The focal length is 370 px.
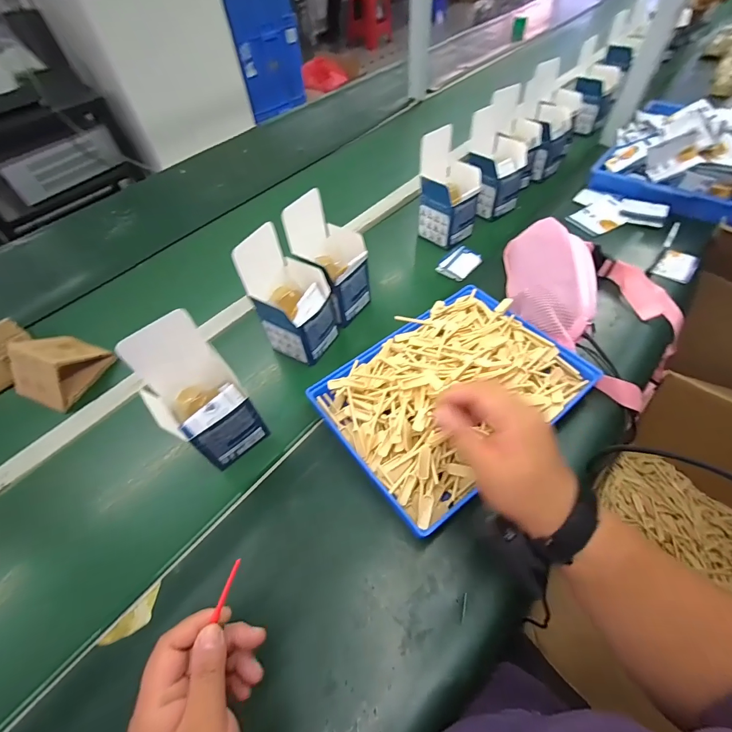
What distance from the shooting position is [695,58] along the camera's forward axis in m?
1.266

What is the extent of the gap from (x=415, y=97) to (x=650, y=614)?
4.440ft

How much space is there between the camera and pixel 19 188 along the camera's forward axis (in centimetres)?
165.8

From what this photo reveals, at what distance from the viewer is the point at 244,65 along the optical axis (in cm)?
198.6

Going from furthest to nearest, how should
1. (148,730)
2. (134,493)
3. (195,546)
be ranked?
1. (134,493)
2. (195,546)
3. (148,730)

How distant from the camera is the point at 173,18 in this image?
1.704m

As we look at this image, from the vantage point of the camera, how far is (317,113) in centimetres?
117.5

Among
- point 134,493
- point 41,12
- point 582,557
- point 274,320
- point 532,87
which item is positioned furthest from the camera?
point 41,12

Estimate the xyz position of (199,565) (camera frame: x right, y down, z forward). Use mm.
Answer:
(-189, 226, 416)

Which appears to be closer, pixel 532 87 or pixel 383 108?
pixel 532 87

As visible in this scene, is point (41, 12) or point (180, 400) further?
point (41, 12)

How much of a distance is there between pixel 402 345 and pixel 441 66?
1.720 m

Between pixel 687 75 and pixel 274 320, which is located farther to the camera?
pixel 687 75

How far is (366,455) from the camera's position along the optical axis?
0.448 meters

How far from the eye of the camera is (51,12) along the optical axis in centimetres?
156.1

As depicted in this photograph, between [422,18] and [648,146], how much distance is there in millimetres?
722

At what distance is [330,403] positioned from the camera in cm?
49.9

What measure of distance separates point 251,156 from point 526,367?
1.068 m

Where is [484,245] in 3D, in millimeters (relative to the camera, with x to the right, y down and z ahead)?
(258, -262, 798)

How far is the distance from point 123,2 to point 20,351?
1913mm

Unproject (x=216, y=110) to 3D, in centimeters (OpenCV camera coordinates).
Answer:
(-82.7, -140.8, 202.7)

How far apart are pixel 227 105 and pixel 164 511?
211.1cm

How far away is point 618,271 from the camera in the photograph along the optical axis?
24.57 inches
